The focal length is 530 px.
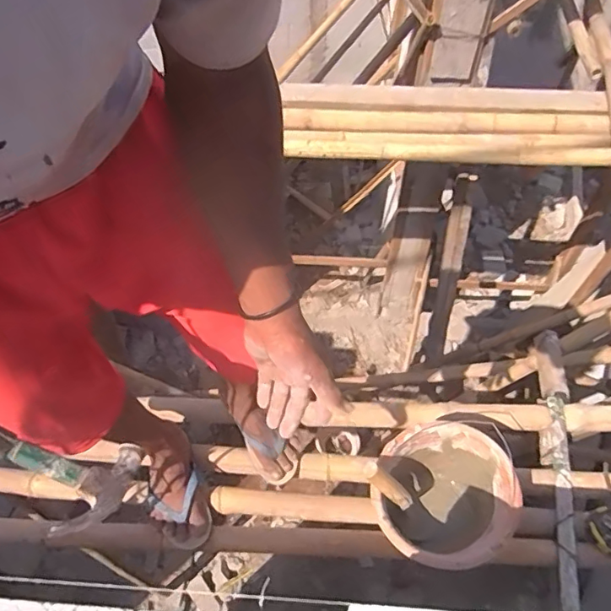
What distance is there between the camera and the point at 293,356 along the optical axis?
51.5cm

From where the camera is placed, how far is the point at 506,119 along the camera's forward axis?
6.156 feet

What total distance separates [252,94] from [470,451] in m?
0.792

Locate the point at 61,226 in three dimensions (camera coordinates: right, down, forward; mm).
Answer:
(-247, -79, 530)

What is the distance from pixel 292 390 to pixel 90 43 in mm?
413

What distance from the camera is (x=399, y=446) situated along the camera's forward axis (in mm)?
958

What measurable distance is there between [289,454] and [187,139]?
0.788 m

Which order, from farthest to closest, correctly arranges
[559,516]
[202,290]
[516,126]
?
[516,126] > [559,516] > [202,290]

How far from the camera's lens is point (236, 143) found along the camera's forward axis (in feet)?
1.577

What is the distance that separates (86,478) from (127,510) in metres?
0.719

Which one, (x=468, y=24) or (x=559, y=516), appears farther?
(x=468, y=24)

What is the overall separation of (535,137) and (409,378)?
1.201 meters

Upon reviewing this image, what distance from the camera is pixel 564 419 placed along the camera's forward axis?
114.0 centimetres

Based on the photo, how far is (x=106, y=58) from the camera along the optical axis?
0.884 feet

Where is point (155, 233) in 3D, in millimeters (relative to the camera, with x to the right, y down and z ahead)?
(-172, -82, 605)

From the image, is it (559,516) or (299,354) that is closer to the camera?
(299,354)

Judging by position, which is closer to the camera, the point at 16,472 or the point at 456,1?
the point at 16,472

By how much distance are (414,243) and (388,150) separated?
1145 mm

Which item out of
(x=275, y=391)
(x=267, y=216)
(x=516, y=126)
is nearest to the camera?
(x=267, y=216)

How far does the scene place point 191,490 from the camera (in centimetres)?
103.0

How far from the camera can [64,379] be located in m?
0.692

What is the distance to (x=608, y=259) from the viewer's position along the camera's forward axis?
204.8 cm

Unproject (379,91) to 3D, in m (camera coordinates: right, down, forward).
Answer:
(0.256, -0.745, 1.908)
